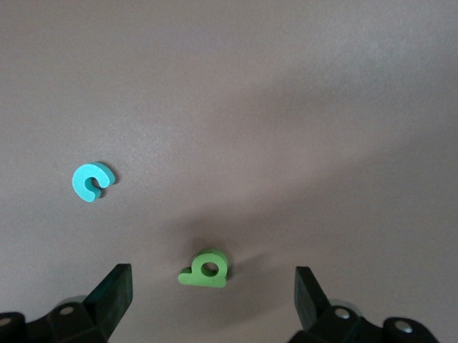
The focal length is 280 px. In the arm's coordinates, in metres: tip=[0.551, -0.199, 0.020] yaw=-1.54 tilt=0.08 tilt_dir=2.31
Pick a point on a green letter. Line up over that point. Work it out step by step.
Green letter: pixel (206, 270)
Where the gripper would land: (217, 264)
Offset right in the image ≈ -0.008 m
Offset up in the image ≈ -0.007 m
Image right, in the arm's axes = (cos(yaw), sin(yaw)) = (cos(-1.54), sin(-1.54)) = (0.031, -1.000)
Image up, in the arm's axes = (-sin(yaw), cos(yaw)) = (1.000, 0.031)
Move = offset right × image right + offset up × image up = -0.008 × (0.031, -1.000) + (-0.007) × (1.000, 0.031) = (-0.007, 0.008) m
Goal = tip + move = (0.551, -0.199) + (-0.007, 0.008) = (0.544, -0.191) m
Distance to move = √((-0.007)² + 0.008²) = 0.011 m
Lined up before moving (within 0.02 m)? 0.011 < 0.02, so yes
